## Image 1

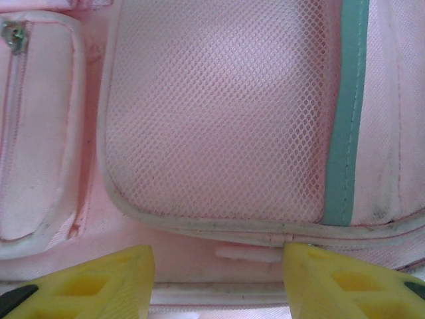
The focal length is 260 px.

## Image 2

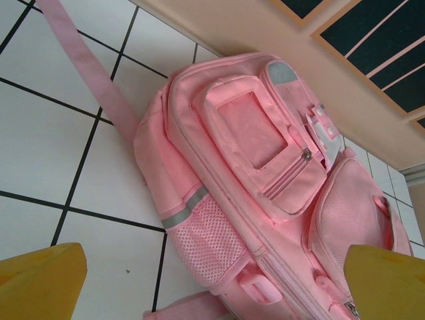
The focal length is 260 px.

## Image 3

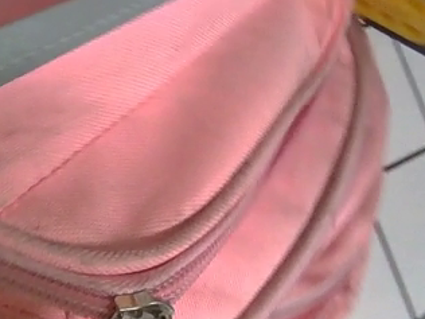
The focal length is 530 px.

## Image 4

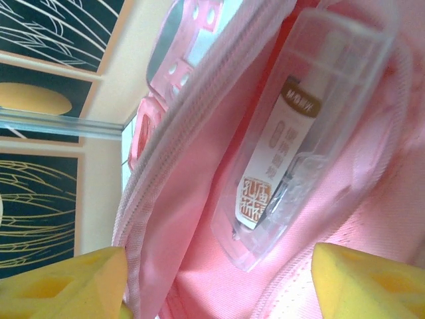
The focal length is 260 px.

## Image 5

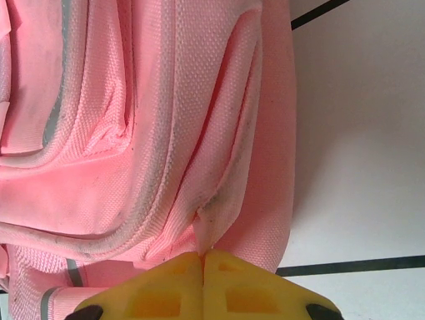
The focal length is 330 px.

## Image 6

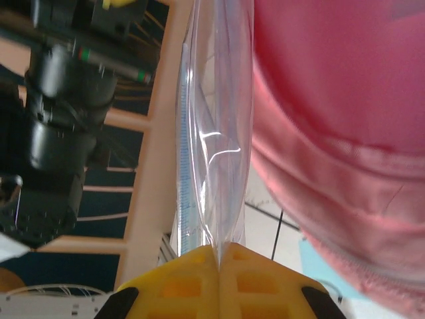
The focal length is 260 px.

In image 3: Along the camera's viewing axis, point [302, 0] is 22.9 cm out.
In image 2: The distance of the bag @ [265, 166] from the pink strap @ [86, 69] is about 22.4 cm.
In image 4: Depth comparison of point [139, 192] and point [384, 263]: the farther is point [139, 192].
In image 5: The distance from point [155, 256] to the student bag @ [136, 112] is 4.7 cm.
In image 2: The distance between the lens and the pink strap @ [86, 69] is 29.2 cm.
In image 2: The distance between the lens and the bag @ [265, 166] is 26.7 cm.
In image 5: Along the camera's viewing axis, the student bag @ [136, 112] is 10.4 cm out.
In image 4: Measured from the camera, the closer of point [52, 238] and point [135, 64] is point [135, 64].
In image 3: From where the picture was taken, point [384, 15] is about 23.4 cm away.
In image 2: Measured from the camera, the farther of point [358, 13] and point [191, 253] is point [358, 13].
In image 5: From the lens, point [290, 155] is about 12.2 cm away.
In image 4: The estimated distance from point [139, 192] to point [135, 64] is 48.4 cm.
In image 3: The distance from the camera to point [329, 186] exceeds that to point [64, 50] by 7.1 cm.
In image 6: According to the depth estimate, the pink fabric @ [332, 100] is 19.4 cm from the camera.
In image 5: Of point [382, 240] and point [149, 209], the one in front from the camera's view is point [149, 209].
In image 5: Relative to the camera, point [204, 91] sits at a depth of 8.7 cm.
